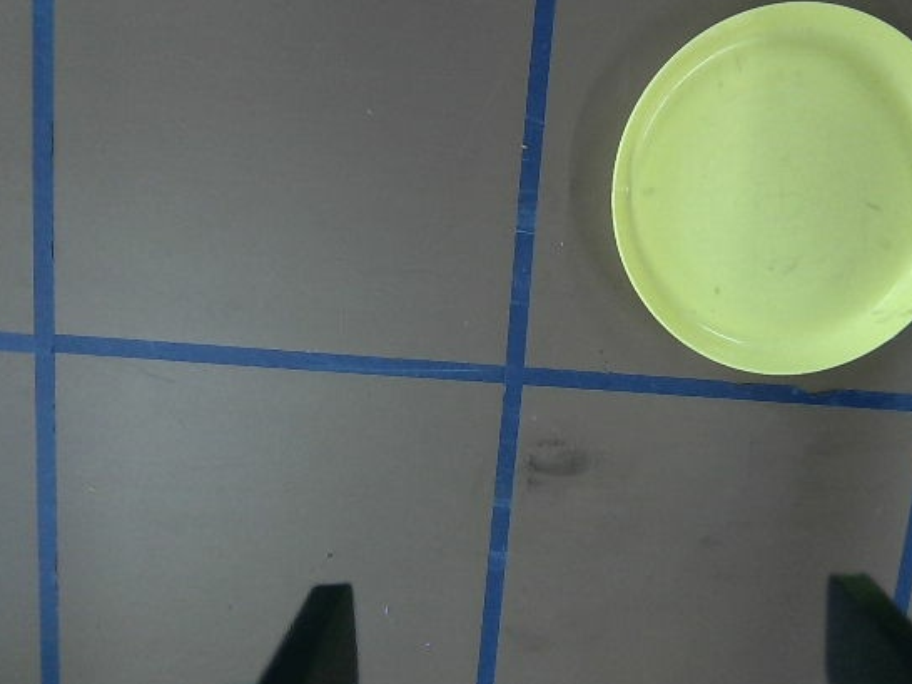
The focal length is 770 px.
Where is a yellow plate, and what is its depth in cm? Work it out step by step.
Pixel: (790, 188)
Edge pixels: (792, 2), (792, 375)
Size in the image = 375 - 2 = 373 px
Physical size: about 18.6 cm
Distance = focal length * physical size / size in the image = 770 * 18.6 / 373 = 38.4 cm
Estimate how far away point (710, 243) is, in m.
0.400
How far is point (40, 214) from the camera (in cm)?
38.5
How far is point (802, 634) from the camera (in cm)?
44.8
